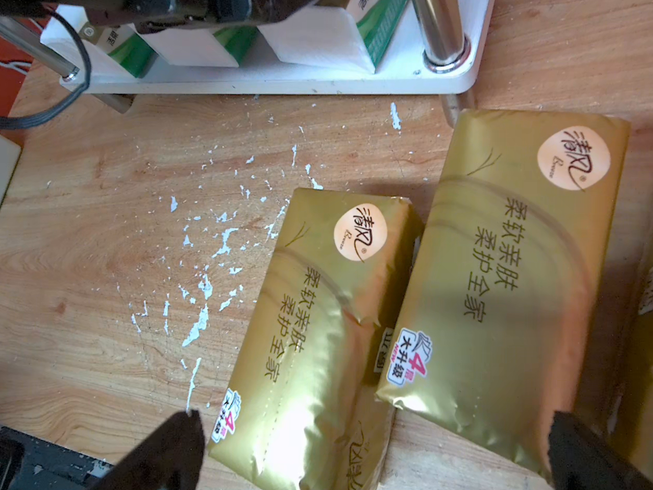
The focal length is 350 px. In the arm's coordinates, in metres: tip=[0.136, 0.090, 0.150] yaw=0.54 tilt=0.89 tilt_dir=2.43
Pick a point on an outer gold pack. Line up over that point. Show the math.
Outer gold pack: at (302, 432)
Going straight down, the gripper lands at: (436, 414)
Gap right in the picture: about -0.066 m
Gap up in the picture: about -0.011 m
Picture right, in the arm's axes = (cos(yaw), sin(yaw)) = (cos(0.54), sin(0.54)) = (0.858, 0.514)
Picture up, in the arm's axes = (-sin(yaw), cos(yaw)) = (-0.514, 0.858)
Move = gap right * picture right + gap up * picture up = -0.066 * (0.858, 0.514) + (-0.011) * (-0.514, 0.858) = (-0.051, -0.043) m
Goal = tip + move = (0.136, 0.090) + (-0.051, -0.043) = (0.085, 0.047) m
Distance to move = sqrt((-0.051)^2 + (-0.043)^2) = 0.067 m
Lined up to begin with (within 0.02 m)? 0.067 >= 0.02, so no
